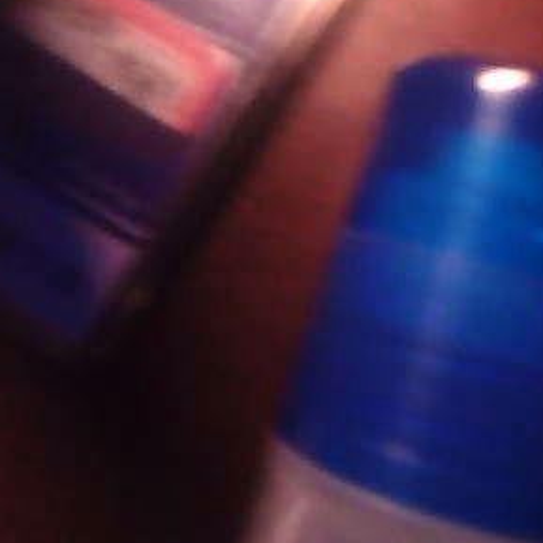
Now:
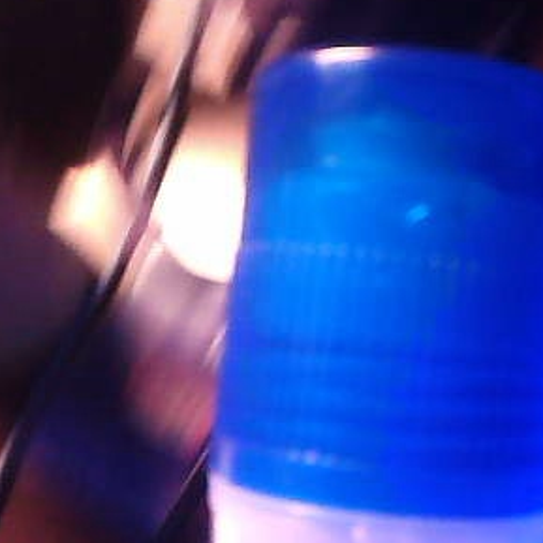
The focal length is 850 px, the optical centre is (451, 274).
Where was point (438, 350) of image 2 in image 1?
moved
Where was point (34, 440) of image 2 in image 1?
out of view
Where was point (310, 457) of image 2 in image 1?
moved
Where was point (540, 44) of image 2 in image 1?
out of view
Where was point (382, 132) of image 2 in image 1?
moved
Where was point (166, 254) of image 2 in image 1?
out of view
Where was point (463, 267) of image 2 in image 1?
moved
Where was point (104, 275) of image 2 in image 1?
out of view
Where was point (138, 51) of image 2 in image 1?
out of view
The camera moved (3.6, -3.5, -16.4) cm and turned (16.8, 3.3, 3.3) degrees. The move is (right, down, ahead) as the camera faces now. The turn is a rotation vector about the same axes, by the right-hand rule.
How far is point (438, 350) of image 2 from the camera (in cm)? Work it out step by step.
Same point in image 1: it moved, so can't triangulate
Depth ≈ 7.0 cm
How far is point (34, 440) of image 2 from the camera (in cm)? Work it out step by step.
Same point in image 1: out of view, so can't triangulate
Depth ≈ 28.3 cm
